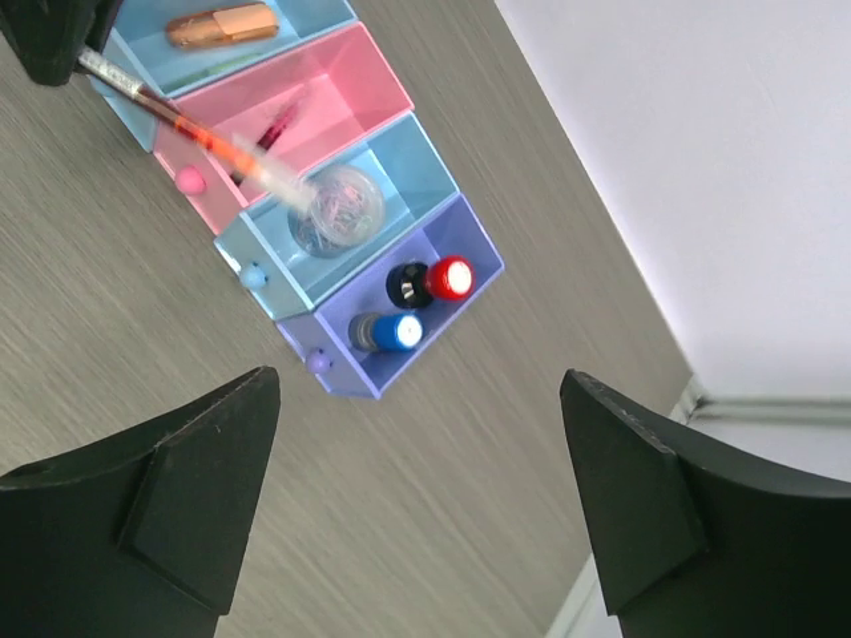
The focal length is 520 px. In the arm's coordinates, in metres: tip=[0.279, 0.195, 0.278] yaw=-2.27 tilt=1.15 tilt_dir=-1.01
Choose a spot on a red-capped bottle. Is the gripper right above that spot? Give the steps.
Red-capped bottle: pixel (415, 285)
Where the gripper would land: (211, 397)
Gap right in the image: about 0.143 m
Gap up in the image: about 0.094 m
Image right, in the arm's axes = (cos(yaw), sin(yaw)) = (cos(-2.27), sin(-2.27)) = (-0.644, -0.765)
Image up, in the arm's axes = (-sin(yaw), cos(yaw)) = (0.765, -0.644)
Move = gap right * image right + gap up * image up = 0.143 * (-0.644, -0.765) + 0.094 * (0.765, -0.644) = (-0.020, -0.170) m
New position = tip + move = (0.279, 0.195) + (-0.020, -0.170) = (0.259, 0.025) m
Length of the move = sqrt((-0.020)^2 + (-0.170)^2) = 0.171 m
Lined up (within 0.02 m)? 0.171 >= 0.02, so no
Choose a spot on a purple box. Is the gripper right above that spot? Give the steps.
Purple box: pixel (353, 372)
Where the gripper would land: (211, 397)
Gap right in the image: about 0.075 m
Gap up in the image: about 0.017 m
Image right, in the arm's axes = (cos(yaw), sin(yaw)) = (cos(-2.27), sin(-2.27)) = (-0.644, -0.765)
Image up, in the arm's axes = (-sin(yaw), cos(yaw)) = (0.765, -0.644)
Move = gap right * image right + gap up * image up = 0.075 * (-0.644, -0.765) + 0.017 * (0.765, -0.644) = (-0.035, -0.068) m
New position = tip + move = (0.279, 0.195) + (-0.035, -0.068) = (0.244, 0.127) m
Length of the move = sqrt((-0.035)^2 + (-0.068)^2) = 0.076 m
Lined up (within 0.02 m)? 0.076 >= 0.02, so no
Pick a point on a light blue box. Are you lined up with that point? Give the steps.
Light blue box: pixel (400, 158)
Where the gripper would land: (211, 397)
Gap right in the image: about 0.128 m
Gap up in the image: about 0.202 m
Image right, in the arm's axes = (cos(yaw), sin(yaw)) = (cos(-2.27), sin(-2.27)) = (-0.644, -0.765)
Image up, in the arm's axes = (-sin(yaw), cos(yaw)) = (0.765, -0.644)
Move = gap right * image right + gap up * image up = 0.128 * (-0.644, -0.765) + 0.202 * (0.765, -0.644) = (0.072, -0.228) m
New position = tip + move = (0.279, 0.195) + (0.072, -0.228) = (0.351, -0.033) m
Length of the move = sqrt(0.072^2 + (-0.228)^2) = 0.239 m
Lined up (within 0.02 m)? 0.239 >= 0.02, so no
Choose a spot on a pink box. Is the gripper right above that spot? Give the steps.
Pink box: pixel (338, 76)
Where the gripper would land: (211, 397)
Gap right in the image: about 0.075 m
Gap up in the image: about 0.268 m
Image right, in the arm's axes = (cos(yaw), sin(yaw)) = (cos(-2.27), sin(-2.27)) = (-0.644, -0.765)
Image up, in the arm's axes = (-sin(yaw), cos(yaw)) = (0.765, -0.644)
Move = gap right * image right + gap up * image up = 0.075 * (-0.644, -0.765) + 0.268 * (0.765, -0.644) = (0.157, -0.230) m
New position = tip + move = (0.279, 0.195) + (0.157, -0.230) = (0.436, -0.035) m
Length of the move = sqrt(0.157^2 + (-0.230)^2) = 0.278 m
Lined up (within 0.02 m)? 0.278 >= 0.02, so no
